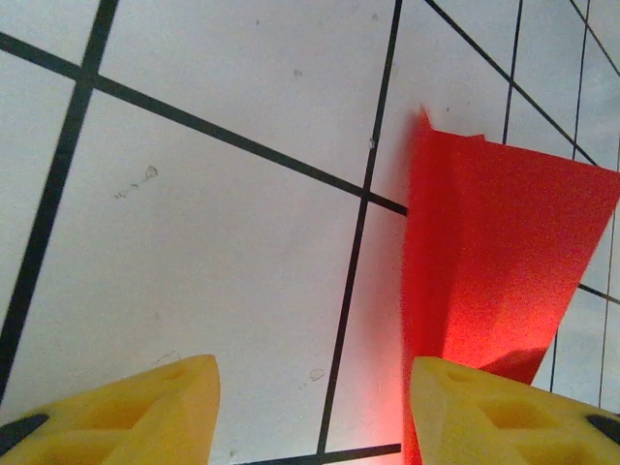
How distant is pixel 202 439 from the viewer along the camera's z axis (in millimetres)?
83

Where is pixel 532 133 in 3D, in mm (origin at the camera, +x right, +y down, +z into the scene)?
(142, -64, 240)

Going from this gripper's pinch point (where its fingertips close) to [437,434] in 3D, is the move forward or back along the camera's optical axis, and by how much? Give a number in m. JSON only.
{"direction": "back", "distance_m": 0.017}

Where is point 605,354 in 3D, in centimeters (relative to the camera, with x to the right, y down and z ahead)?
(25.4, 10.2, 32.3)

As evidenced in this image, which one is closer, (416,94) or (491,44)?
(416,94)

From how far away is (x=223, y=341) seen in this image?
11.6 cm

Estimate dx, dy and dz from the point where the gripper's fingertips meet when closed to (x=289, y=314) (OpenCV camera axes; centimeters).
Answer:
(-0.8, -0.7, 3.7)

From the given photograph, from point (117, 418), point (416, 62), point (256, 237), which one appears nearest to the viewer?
point (117, 418)

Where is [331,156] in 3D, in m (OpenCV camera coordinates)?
(0.009, -0.029, 0.141)

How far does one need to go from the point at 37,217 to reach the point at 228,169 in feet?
0.166

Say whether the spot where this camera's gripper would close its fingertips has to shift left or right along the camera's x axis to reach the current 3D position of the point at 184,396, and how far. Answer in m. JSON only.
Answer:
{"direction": "left", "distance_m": 0.025}

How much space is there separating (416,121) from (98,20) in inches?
4.97

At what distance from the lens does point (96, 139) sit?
0.096 meters

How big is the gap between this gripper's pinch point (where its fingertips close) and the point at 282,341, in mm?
36

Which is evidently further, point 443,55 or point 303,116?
point 443,55

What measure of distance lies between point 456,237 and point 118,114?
0.148 meters

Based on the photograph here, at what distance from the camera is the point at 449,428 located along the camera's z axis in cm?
7.0

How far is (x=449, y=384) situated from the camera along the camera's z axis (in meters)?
0.074

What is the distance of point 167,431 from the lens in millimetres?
63

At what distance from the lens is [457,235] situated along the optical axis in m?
0.181

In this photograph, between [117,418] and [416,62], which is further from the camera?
[416,62]

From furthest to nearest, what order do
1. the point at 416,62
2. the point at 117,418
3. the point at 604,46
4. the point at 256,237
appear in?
the point at 604,46
the point at 416,62
the point at 256,237
the point at 117,418

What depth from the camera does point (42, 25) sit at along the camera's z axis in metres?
0.089

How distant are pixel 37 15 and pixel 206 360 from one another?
0.291ft

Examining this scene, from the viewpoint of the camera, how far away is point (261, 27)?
4.87 inches

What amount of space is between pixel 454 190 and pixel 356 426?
0.113 metres

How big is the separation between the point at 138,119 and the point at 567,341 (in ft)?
1.011
